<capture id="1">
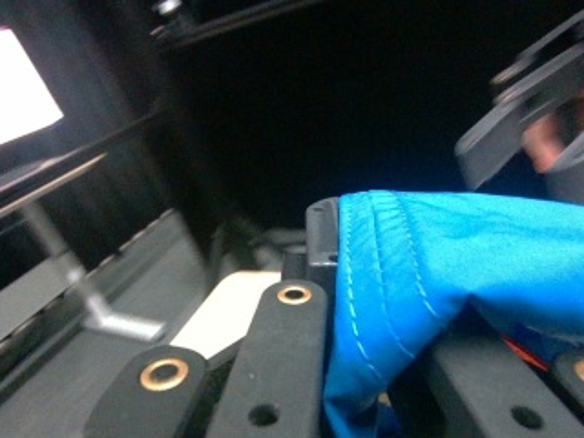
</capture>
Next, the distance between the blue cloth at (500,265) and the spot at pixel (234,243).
roughly 1.62 m
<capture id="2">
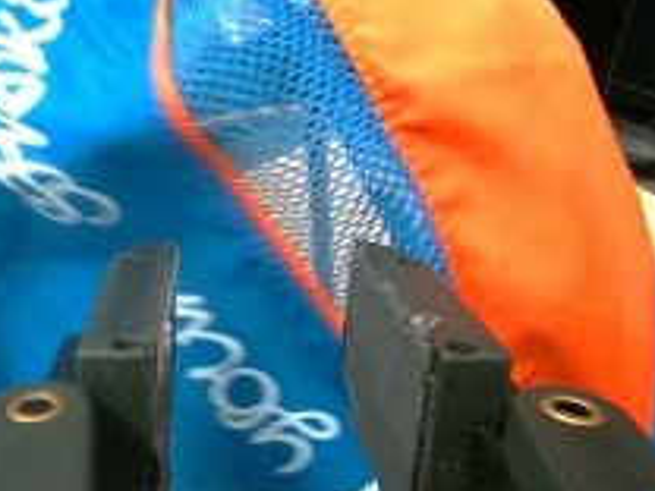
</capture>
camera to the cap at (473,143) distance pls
roughly 0.12 m
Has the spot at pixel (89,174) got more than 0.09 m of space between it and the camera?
yes
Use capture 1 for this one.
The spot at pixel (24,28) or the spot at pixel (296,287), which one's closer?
the spot at pixel (296,287)
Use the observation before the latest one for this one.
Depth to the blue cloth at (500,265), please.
roughly 0.07 m
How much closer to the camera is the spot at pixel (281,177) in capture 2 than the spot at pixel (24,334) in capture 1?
1.82 m
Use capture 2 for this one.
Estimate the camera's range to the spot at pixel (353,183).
roughly 0.12 m
